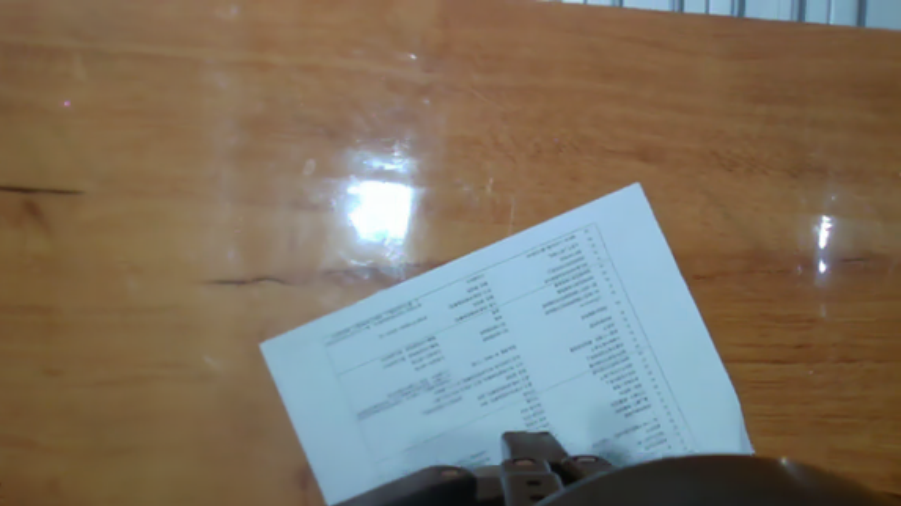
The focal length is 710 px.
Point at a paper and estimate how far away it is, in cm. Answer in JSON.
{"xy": [543, 337], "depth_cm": 50.9}
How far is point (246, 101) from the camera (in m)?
0.510
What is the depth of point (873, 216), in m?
0.518
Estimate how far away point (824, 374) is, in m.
0.514
